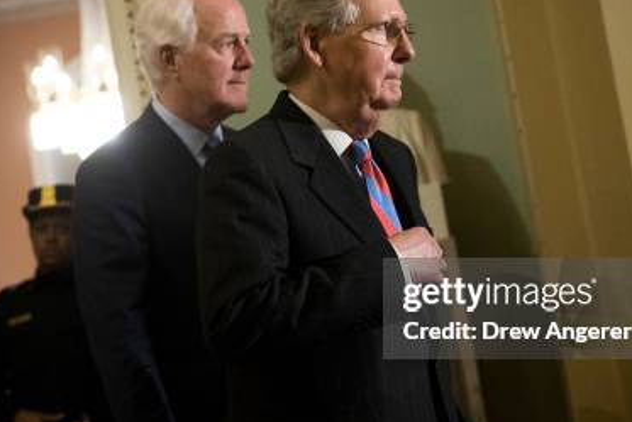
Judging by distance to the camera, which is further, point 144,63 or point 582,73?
point 582,73

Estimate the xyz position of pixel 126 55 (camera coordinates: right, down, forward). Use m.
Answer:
(-0.49, -0.40, 3.09)

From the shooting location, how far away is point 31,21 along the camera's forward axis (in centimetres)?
873

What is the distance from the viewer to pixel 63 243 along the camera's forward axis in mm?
3677

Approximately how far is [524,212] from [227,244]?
168 cm

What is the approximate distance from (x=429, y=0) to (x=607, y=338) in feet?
3.66

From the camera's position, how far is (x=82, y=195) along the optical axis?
200 centimetres

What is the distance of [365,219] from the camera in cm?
157

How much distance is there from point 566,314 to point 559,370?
4.34ft

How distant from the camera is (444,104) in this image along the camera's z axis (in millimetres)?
3084

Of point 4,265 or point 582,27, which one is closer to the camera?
point 582,27

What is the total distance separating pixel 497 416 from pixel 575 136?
74 cm

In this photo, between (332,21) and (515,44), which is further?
(515,44)

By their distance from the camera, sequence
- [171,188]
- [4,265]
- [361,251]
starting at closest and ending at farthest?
[361,251] < [171,188] < [4,265]

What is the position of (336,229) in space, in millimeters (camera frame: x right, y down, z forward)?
(26, 24, 1546)

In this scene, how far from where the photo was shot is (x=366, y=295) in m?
1.47

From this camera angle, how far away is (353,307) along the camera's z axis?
4.78 ft

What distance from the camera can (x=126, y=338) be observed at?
6.23ft

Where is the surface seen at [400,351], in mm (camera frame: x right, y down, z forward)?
(108, 179, 1541)

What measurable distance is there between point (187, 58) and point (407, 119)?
951mm

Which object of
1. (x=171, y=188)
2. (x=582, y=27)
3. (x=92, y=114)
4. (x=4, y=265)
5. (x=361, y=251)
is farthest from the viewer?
(x=4, y=265)

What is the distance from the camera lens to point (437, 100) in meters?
3.09

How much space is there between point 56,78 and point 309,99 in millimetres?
3805
